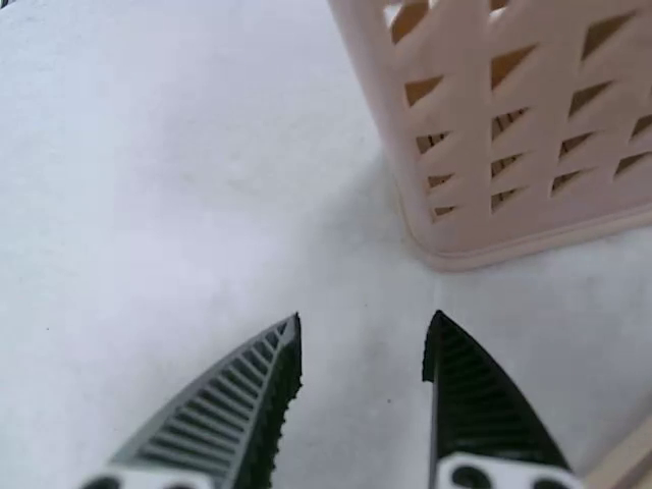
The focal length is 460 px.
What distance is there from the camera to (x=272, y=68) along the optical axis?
8.53 inches

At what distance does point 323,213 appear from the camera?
176 mm

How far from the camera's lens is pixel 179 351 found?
176 millimetres

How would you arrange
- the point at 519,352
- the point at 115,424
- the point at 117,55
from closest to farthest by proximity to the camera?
the point at 519,352 < the point at 115,424 < the point at 117,55

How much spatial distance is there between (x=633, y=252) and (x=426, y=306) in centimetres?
6.1

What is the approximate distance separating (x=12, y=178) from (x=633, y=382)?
30.4 cm

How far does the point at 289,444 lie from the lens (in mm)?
148

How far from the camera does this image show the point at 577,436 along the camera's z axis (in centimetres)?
12.1

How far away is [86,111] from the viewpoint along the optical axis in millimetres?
260

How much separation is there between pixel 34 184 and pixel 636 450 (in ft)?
0.94

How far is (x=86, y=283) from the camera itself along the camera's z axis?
0.21 m

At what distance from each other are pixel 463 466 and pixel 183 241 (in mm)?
152

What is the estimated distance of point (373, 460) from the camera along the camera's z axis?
13.7cm

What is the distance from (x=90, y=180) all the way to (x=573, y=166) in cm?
21.8

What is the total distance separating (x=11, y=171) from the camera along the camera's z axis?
265 millimetres

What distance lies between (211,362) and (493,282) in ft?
0.34

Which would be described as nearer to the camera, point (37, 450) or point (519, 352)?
point (519, 352)

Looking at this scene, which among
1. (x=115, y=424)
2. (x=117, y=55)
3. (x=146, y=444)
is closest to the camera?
(x=146, y=444)

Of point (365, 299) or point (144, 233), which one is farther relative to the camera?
point (144, 233)

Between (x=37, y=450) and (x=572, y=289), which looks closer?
(x=572, y=289)

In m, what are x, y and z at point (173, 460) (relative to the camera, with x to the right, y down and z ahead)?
(-0.027, 0.038, 0.081)

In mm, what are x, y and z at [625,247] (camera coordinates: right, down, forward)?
(87, 0, 135)

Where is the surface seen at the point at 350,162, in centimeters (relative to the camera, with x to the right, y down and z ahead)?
(0.9, -3.3, 18.1)
